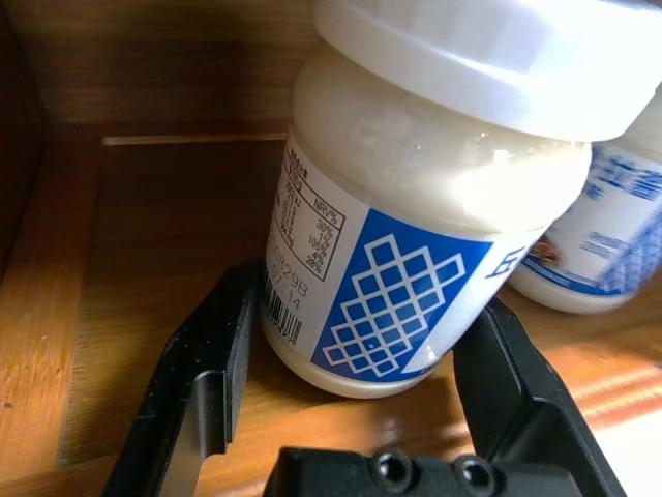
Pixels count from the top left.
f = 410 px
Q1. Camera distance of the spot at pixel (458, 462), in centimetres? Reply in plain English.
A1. The spot at pixel (458, 462) has a depth from the camera of 6.1 centimetres.

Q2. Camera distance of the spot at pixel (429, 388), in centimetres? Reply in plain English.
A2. The spot at pixel (429, 388) has a depth from the camera of 11.3 centimetres.

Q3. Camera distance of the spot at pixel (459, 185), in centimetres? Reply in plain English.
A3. The spot at pixel (459, 185) has a depth from the camera of 6.1 centimetres.

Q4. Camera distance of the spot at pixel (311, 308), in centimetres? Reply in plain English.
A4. The spot at pixel (311, 308) has a depth from the camera of 8.4 centimetres.

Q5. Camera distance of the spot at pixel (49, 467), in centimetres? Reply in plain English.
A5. The spot at pixel (49, 467) has a depth from the camera of 8.8 centimetres.

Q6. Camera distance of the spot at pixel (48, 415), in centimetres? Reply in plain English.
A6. The spot at pixel (48, 415) has a depth from the camera of 9.6 centimetres.

